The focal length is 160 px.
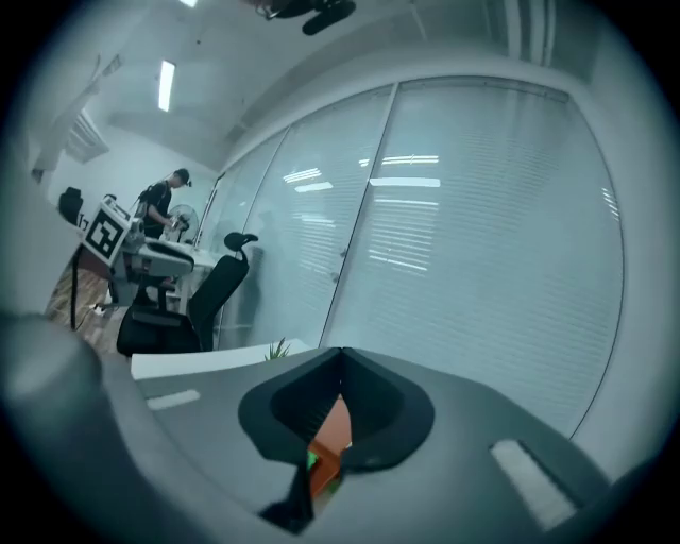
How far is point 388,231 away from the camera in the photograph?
56.8 centimetres

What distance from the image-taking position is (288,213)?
915 millimetres

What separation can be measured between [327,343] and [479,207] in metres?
0.75

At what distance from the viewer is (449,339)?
1.337ft

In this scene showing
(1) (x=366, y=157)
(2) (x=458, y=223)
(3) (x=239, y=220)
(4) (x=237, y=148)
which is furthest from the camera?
(4) (x=237, y=148)

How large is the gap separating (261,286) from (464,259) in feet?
3.38

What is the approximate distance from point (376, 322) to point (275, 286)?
59.7 centimetres

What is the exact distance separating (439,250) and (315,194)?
0.66 m

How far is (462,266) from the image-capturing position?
42.1 centimetres

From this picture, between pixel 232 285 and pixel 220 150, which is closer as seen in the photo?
pixel 232 285

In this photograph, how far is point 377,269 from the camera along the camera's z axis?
0.57 m

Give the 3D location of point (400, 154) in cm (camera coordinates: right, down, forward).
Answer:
(25.1, -48.9, 58.1)

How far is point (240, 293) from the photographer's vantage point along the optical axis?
1.10 metres

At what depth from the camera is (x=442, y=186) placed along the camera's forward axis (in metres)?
0.48

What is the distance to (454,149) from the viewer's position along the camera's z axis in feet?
1.50

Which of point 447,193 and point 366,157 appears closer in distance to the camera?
point 447,193

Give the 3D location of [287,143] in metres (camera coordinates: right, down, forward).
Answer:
(-0.468, -1.081, 1.148)
